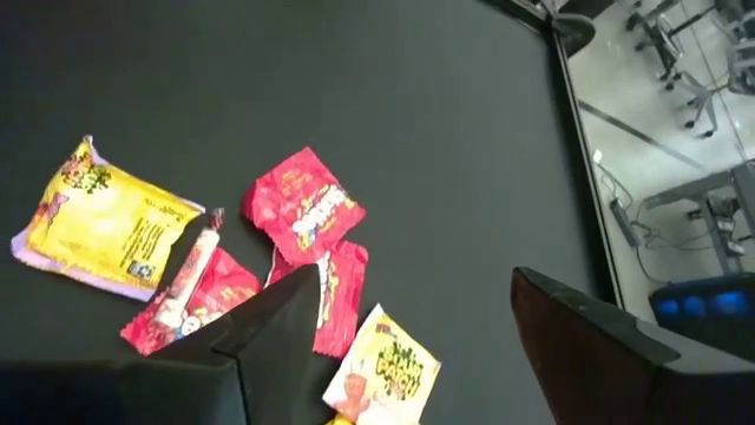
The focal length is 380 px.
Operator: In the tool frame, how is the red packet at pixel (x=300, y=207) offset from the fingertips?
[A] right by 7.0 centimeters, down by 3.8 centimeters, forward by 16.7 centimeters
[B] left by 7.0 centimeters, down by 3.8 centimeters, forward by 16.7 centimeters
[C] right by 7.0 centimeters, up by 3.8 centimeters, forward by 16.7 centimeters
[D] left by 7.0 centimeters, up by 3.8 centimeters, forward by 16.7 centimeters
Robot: B
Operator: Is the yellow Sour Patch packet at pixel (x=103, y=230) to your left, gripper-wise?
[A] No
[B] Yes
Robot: B
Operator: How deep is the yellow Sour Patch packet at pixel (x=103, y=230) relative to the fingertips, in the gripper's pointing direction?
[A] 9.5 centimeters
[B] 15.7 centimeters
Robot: A
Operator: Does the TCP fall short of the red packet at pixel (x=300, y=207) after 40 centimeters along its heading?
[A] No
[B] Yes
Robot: A
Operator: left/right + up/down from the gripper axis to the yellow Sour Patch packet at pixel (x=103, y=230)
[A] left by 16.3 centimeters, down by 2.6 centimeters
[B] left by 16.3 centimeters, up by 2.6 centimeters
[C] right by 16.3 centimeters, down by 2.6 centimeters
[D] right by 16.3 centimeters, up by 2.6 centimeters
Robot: A
